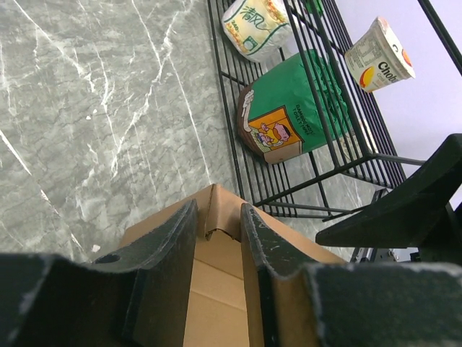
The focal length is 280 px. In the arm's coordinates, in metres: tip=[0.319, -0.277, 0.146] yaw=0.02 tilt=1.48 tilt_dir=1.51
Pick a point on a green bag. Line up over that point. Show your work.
Green bag: at (279, 126)
Spot straight below the gripper: (218, 208)
Offset right in the picture ≈ 0.122 m
Offset up in the picture ≈ 0.165 m
Picture right, in the arm's axes = (cos(yaw), sin(yaw)) = (cos(0.02), sin(0.02)) = (1.000, 0.020)
Picture up, in the arm's axes = (-sin(yaw), cos(yaw)) = (-0.020, 1.000)
Move = offset right × picture right + offset up × picture up = 0.122 × (1.000, 0.020) + 0.165 × (-0.020, 1.000) = (0.119, 0.167) m
Target = tip + move = (0.319, -0.277) + (0.119, 0.167) = (0.438, -0.110) m
Length of the move = √(0.119² + 0.167²) = 0.205 m
Already lined up (within 0.02 m)? 0.205 ≥ 0.02, so no
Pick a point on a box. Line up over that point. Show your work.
Box: at (217, 311)
Spot straight below the gripper: (218, 208)
Offset right in the picture ≈ 0.105 m
Offset up in the picture ≈ -0.029 m
Picture right, in the arm's axes = (cos(yaw), sin(yaw)) = (cos(0.02), sin(0.02)) = (1.000, 0.020)
Picture up, in the arm's axes = (-sin(yaw), cos(yaw)) = (-0.020, 1.000)
Move = offset right × picture right + offset up × picture up = 0.105 × (1.000, 0.020) + (-0.029) × (-0.020, 1.000) = (0.106, -0.027) m
Target = tip + move = (0.319, -0.277) + (0.106, -0.027) = (0.425, -0.304) m
Length of the move = √(0.106² + (-0.027)²) = 0.109 m
Already lined up (within 0.02 m)? 0.109 ≥ 0.02, so no
